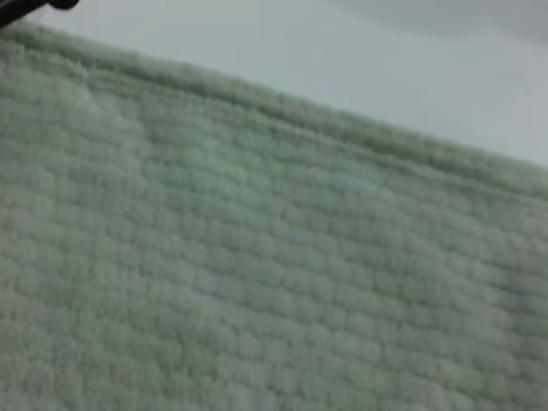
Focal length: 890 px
**Question:** depth check: pixel (452,379) vs pixel (290,82), which is farther
Tell me briefly.
**Answer:** Pixel (290,82) is the more distant one.

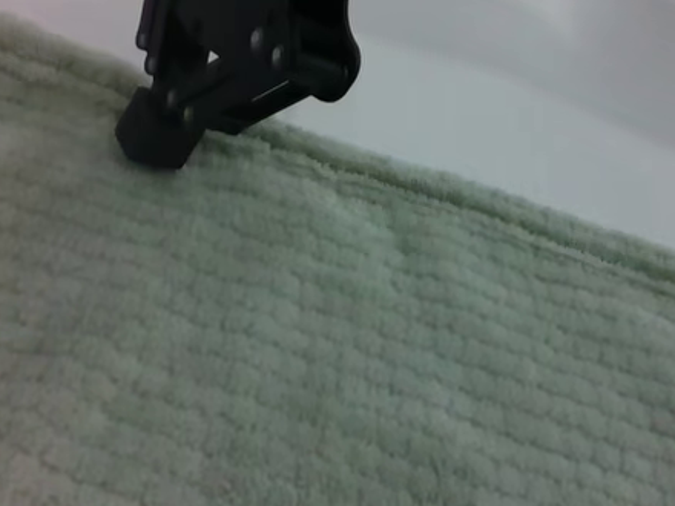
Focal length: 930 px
**Question:** depth check: pixel (649,417) vs pixel (246,463), which is farther
Tell me briefly.
**Answer:** Pixel (649,417) is the more distant one.

